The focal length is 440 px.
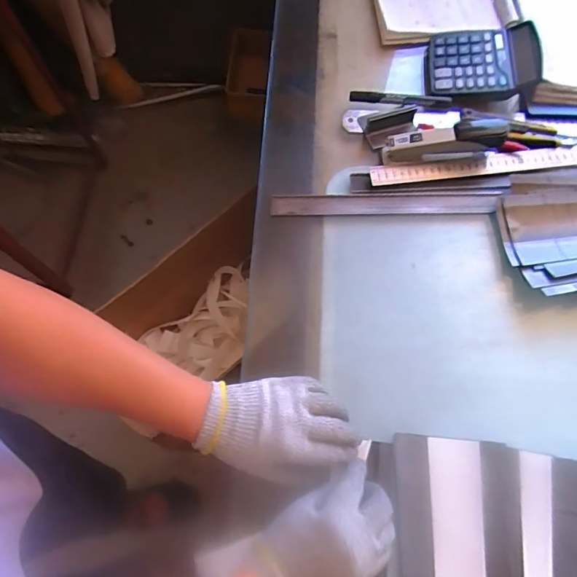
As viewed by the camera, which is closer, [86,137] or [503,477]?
[503,477]

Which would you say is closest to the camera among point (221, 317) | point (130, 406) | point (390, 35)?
point (130, 406)

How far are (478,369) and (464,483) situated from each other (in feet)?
0.41

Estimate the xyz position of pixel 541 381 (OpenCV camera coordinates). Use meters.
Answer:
(0.285, 0.105, 0.499)

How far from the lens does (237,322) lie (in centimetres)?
104.1

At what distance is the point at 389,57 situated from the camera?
698mm

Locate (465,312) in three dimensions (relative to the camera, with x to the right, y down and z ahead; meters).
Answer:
(0.210, 0.029, 0.525)

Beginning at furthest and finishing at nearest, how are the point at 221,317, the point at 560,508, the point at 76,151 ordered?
the point at 76,151 > the point at 221,317 > the point at 560,508

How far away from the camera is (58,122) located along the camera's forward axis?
154.5 centimetres

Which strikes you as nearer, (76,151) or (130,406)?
(130,406)

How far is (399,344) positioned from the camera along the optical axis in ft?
1.67

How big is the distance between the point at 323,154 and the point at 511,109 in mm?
288

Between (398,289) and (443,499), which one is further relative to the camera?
(398,289)

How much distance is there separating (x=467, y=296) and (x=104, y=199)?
4.388 ft

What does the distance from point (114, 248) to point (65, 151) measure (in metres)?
0.37

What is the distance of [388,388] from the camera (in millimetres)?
488

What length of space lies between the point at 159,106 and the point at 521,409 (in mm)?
1655

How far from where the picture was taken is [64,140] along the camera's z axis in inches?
62.68

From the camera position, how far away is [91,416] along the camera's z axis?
117.7 cm

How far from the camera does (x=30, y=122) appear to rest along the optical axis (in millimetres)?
1564

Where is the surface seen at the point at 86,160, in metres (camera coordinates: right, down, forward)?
(-0.694, -0.439, 1.520)

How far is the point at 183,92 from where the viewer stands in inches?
67.64

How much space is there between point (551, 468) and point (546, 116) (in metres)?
0.48
